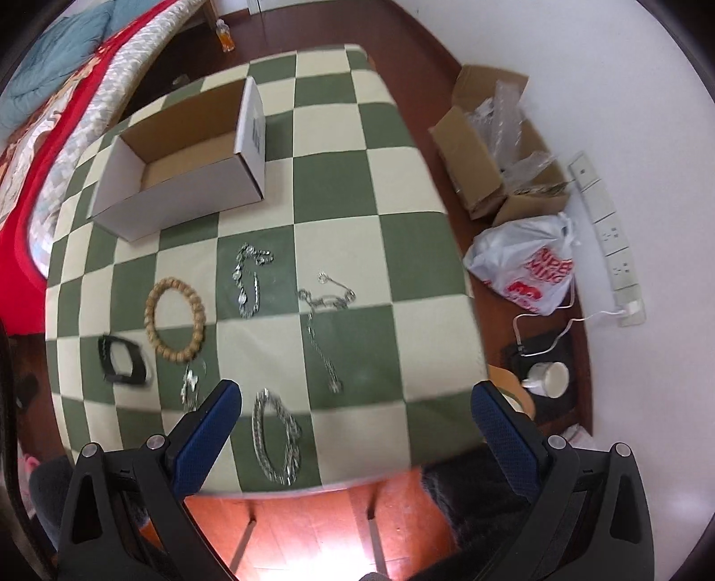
The surface at (363, 265) or the surface at (464, 116), which one's closer?
the surface at (363, 265)
What's the distance to the surface at (160, 297) from the camera position?
approx. 0.215 metres
Estimate depth: the surface at (250, 360).
approx. 0.208 metres
depth of the surface at (338, 73)
approx. 0.270 metres
Which of these two is further from the camera: the surface at (569, 371), the surface at (197, 179)?
the surface at (569, 371)
Please estimate how far the surface at (338, 73) lies from the surface at (464, 116).
approx. 0.438 metres
